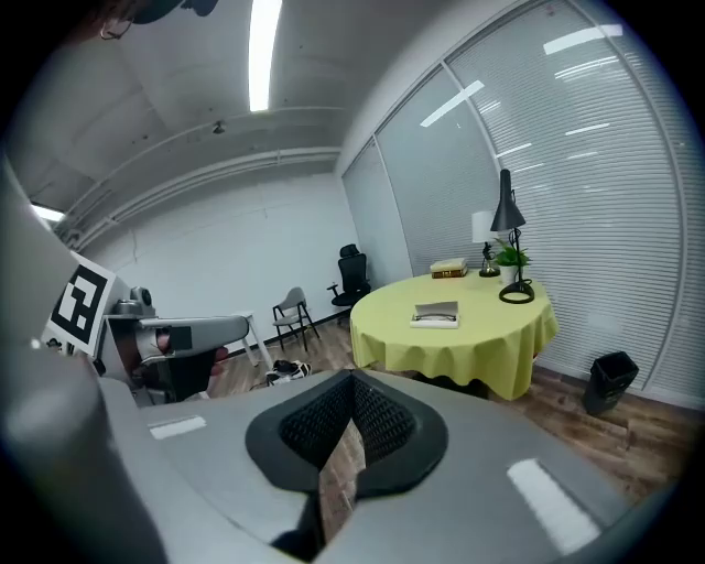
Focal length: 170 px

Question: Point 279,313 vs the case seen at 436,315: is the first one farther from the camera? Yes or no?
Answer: yes

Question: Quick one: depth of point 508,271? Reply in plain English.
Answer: The camera is 61 centimetres from point 508,271.

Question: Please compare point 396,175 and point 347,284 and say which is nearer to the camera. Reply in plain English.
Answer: Point 396,175, by the look of it.

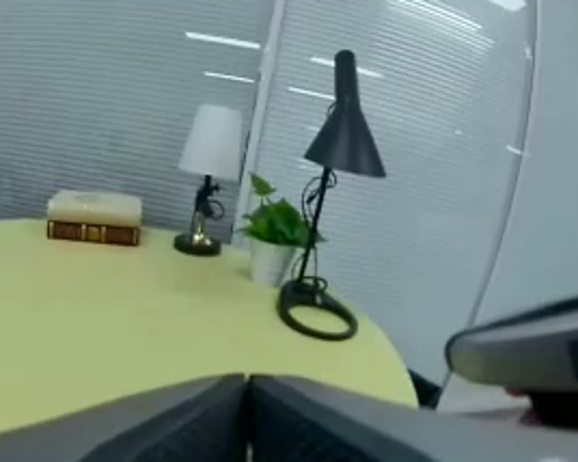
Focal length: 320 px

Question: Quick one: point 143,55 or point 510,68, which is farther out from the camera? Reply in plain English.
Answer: Point 510,68 is more distant.

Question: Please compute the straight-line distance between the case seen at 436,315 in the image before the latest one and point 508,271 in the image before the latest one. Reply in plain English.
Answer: I'd say 46 centimetres.

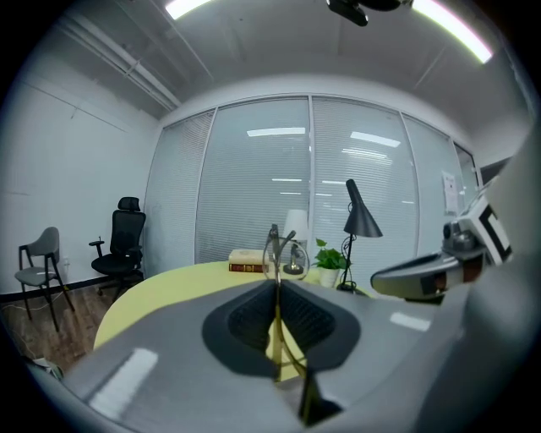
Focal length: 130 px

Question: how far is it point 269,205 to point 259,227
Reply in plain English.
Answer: Roughly 21 centimetres in a straight line.

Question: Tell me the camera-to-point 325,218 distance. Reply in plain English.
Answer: The depth is 97 centimetres.

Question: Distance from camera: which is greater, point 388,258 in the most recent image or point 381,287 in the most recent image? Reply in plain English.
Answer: Point 388,258 in the most recent image, by depth.

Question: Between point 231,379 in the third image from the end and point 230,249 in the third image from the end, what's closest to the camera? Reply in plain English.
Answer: Point 231,379 in the third image from the end, it seems.

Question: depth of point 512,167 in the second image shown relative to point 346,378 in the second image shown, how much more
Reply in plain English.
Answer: About 82 centimetres further away.

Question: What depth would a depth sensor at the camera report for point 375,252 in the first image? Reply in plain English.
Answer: The depth is 246 centimetres.

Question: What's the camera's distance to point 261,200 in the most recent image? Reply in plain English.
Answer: 107 centimetres, roughly.

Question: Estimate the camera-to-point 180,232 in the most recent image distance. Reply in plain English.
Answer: Roughly 121 centimetres from the viewpoint.

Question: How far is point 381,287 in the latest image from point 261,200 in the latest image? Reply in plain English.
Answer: Roughly 101 centimetres.

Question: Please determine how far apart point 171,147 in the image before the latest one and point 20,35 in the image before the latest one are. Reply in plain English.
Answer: Estimated: 73 centimetres.

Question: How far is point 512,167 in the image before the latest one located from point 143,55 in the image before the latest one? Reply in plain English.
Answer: Looks like 149 centimetres.

